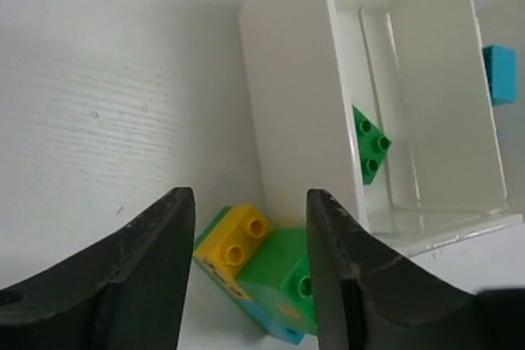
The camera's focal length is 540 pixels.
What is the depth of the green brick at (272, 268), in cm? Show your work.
Real span ≈ 3.7 cm
Edge pixels: (269, 235), (279, 321)
Span in pixels = √((279 − 269)² + (321 − 235)²) = 87 px
Depth = focal length × real span ÷ span in pixels = 540 × 3.7 ÷ 87 = 23.0 cm
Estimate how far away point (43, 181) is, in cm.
22.8
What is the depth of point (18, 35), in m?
0.231
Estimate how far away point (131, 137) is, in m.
0.251
